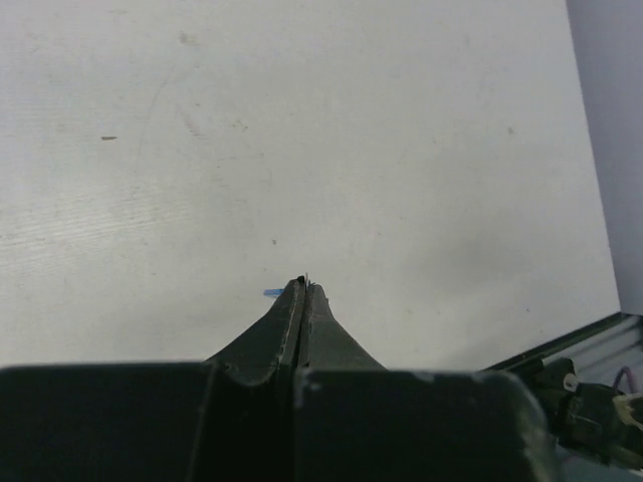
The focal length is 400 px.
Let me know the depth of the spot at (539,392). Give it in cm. about 52.6 centimeters
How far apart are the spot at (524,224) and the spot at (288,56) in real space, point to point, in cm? about 40.5 centimeters
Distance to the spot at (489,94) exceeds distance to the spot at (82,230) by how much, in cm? about 21.0 centimeters
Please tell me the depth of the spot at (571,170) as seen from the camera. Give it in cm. about 62.4 centimeters
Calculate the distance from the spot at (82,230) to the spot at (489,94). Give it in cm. about 54.2 centimeters
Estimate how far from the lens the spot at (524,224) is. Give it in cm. about 57.6 centimeters
